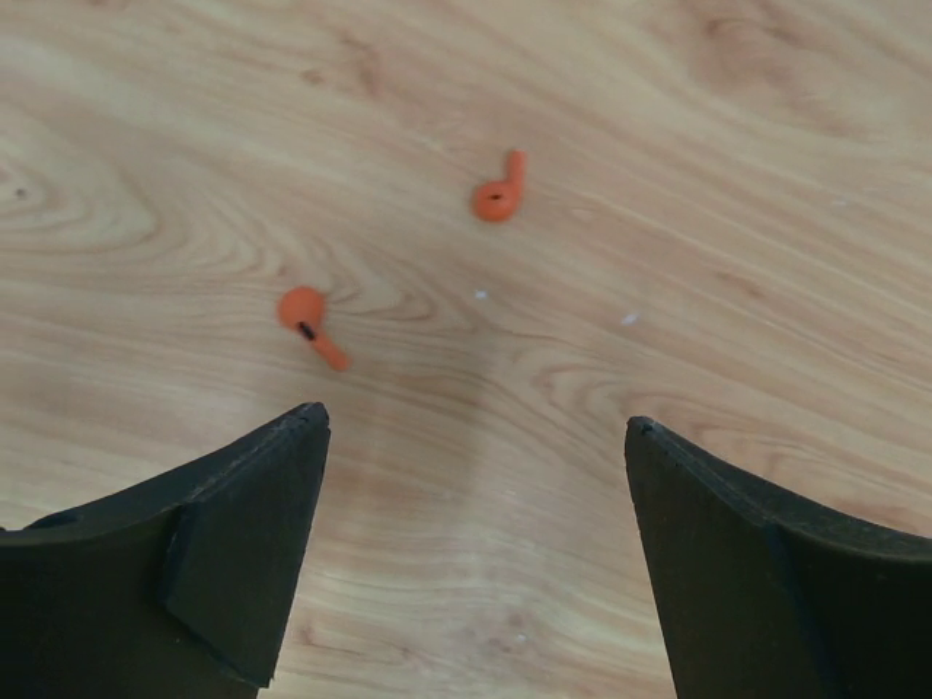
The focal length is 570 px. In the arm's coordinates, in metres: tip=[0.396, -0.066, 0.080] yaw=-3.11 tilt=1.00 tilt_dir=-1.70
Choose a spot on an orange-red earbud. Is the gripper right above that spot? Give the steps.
Orange-red earbud: at (497, 200)
Going straight down, the gripper lands at: (429, 421)
Offset right in the picture ≈ 0.021 m
Offset up in the picture ≈ 0.084 m
Picture right, in the arm's axes = (cos(yaw), sin(yaw)) = (cos(-3.11), sin(-3.11)) = (-1.000, -0.032)
Picture up, in the arm's axes = (-sin(yaw), cos(yaw)) = (0.032, -1.000)
Move = offset right * picture right + offset up * picture up = 0.021 * (-1.000, -0.032) + 0.084 * (0.032, -1.000) = (-0.018, -0.085) m
Target = tip + move = (0.396, -0.066) + (-0.018, -0.085) = (0.378, -0.151) m
Length of the move = sqrt((-0.018)^2 + (-0.085)^2) = 0.087 m
Lined up (within 0.02 m)? 0.087 >= 0.02, so no
